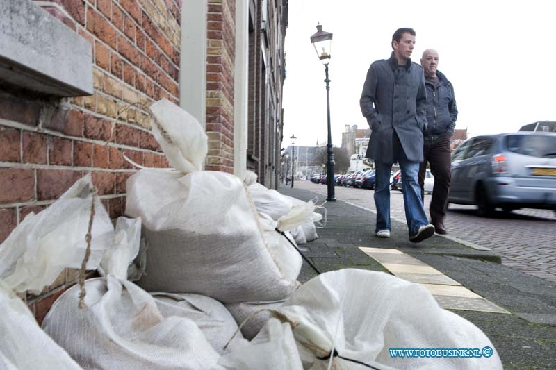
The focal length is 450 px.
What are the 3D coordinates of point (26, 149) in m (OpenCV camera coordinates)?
(-0.62, -0.09, 1.12)

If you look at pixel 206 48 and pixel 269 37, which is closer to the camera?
pixel 206 48

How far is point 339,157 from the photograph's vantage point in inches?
3017

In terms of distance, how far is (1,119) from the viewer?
40.6 inches

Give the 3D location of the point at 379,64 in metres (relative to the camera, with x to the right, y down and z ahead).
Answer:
(0.96, -1.15, 4.30)

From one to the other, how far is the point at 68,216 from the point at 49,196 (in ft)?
1.10

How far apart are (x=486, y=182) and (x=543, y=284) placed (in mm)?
5192

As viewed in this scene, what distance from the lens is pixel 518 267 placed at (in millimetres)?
3643

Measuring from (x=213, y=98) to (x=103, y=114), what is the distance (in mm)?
1936

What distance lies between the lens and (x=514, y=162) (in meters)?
7.43

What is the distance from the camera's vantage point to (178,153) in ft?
4.57

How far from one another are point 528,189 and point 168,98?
6.76 meters

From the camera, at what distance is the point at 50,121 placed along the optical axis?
1.22 m

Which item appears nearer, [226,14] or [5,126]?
[5,126]

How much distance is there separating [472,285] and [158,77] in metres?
2.09

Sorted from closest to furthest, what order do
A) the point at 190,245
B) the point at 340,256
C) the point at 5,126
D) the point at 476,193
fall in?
the point at 5,126
the point at 190,245
the point at 340,256
the point at 476,193

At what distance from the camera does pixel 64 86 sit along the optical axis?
45.8 inches

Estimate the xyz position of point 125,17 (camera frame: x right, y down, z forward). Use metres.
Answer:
(-0.58, -0.63, 1.72)

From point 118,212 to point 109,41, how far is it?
614 millimetres

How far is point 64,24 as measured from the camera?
1.15 meters

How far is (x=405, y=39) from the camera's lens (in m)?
4.20

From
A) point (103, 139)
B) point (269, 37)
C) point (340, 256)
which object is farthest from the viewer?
point (269, 37)

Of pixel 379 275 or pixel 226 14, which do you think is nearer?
pixel 379 275
